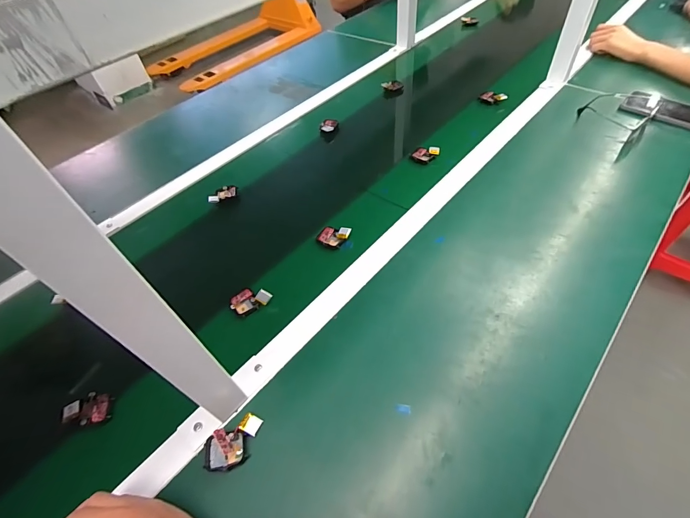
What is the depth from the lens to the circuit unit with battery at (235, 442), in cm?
40.7
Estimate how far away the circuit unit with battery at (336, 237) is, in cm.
60.5
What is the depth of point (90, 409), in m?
0.449
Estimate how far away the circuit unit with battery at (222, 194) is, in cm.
71.4
